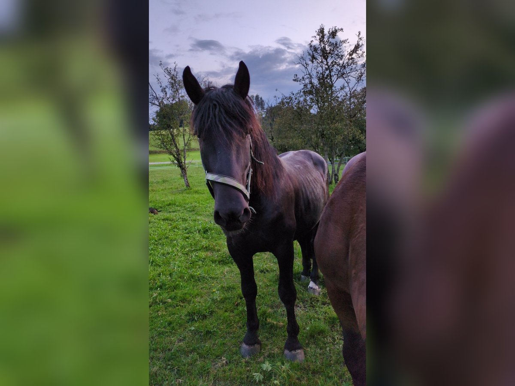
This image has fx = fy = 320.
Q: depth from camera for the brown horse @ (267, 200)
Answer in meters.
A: 2.14m
